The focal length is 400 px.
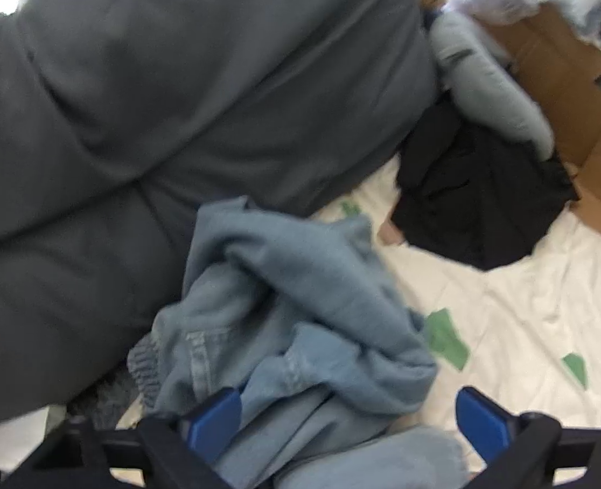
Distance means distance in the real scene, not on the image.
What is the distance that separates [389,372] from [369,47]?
0.379 m

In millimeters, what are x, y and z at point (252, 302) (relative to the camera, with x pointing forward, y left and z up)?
(362, 45, -52)

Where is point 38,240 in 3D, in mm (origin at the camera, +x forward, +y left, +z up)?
(296, 233, 12)

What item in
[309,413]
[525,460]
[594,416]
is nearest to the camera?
[525,460]

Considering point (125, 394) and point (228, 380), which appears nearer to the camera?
point (228, 380)

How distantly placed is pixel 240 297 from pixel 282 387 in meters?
0.103

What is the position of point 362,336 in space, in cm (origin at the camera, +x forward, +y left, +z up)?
(33.9, -5.4, -8.0)

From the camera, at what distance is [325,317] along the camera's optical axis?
339mm

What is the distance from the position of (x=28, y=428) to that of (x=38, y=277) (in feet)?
0.505

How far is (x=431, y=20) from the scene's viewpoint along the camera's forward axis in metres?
0.550

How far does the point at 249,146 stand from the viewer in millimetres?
421

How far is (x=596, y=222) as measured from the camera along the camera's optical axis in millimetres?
602

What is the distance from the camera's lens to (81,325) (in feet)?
1.110

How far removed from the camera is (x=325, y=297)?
13.25 inches

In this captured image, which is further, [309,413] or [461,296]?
[461,296]

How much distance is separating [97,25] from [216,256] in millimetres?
239

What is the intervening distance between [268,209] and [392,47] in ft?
0.886

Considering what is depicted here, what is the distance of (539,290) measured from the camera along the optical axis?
18.57 inches

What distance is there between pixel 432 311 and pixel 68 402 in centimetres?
46.0

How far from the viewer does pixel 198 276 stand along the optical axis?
37.4 cm

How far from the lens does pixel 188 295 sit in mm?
355

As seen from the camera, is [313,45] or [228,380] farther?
[313,45]

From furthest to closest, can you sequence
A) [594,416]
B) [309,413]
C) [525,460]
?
[594,416] > [309,413] > [525,460]
